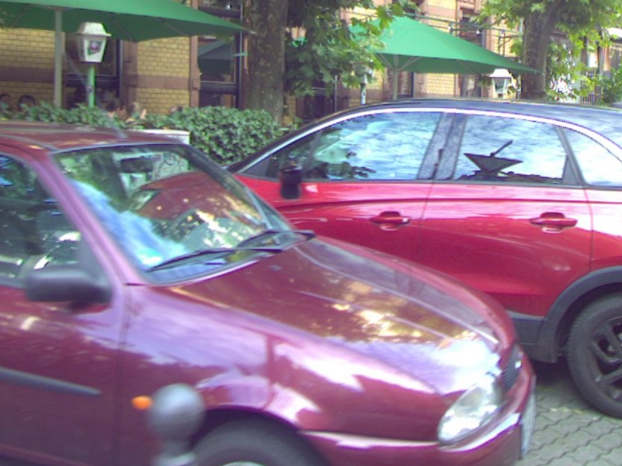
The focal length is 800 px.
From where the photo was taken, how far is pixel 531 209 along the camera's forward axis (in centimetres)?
425

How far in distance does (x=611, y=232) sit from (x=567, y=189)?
0.31 meters

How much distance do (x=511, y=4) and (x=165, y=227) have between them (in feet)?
38.3

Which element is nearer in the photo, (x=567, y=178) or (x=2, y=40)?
(x=567, y=178)

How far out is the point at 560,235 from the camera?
165 inches

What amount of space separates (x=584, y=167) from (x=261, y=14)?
6.82 meters

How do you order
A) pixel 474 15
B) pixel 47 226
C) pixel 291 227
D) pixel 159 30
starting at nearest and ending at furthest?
1. pixel 47 226
2. pixel 291 227
3. pixel 159 30
4. pixel 474 15

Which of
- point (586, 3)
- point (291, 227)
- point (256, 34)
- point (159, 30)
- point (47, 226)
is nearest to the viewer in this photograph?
point (47, 226)

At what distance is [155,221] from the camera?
13.6 ft

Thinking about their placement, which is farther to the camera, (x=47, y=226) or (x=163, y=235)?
(x=163, y=235)

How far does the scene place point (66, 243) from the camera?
389 centimetres

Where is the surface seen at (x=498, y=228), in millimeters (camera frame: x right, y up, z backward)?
(1005, 29, -4309)

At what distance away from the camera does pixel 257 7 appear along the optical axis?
33.6 ft

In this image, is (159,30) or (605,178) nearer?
(605,178)

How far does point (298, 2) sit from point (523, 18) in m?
7.13

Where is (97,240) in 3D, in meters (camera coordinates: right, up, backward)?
(-1.08, -0.03, -4.04)

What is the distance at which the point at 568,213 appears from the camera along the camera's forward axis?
418 cm

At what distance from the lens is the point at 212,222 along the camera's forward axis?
3.47m

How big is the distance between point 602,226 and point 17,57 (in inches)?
365

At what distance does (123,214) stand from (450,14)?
14468 mm

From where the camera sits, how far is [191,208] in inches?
144

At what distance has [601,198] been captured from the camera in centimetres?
415

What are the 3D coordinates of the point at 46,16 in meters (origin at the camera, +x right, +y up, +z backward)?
(-3.65, 2.89, -10.73)
